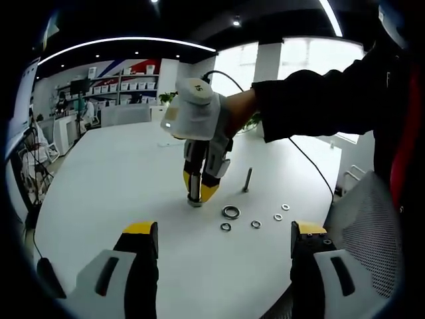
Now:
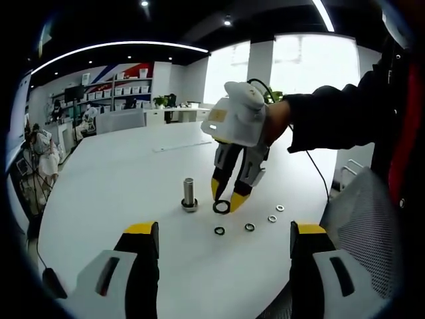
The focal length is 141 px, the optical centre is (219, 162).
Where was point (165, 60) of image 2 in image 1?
[172, 58]
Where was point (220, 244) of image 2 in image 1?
[224, 241]
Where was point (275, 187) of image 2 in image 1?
[280, 187]
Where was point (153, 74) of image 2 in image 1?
[160, 70]
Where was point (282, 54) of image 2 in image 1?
[290, 56]
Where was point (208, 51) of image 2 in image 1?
[216, 50]
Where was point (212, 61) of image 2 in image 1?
[219, 60]
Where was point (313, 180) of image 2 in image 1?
[316, 182]
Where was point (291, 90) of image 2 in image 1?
hidden
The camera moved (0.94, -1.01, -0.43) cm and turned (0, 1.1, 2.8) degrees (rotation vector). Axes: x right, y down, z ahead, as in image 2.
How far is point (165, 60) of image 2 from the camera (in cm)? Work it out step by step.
Same point in image 1: (172, 58)
Lens distortion: too large to triangulate
Depth by eye ~ 409.9 cm
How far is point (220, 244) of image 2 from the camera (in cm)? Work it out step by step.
Same point in image 1: (224, 241)
Lens distortion: too large to triangulate
Depth by eye ~ 19.8 cm
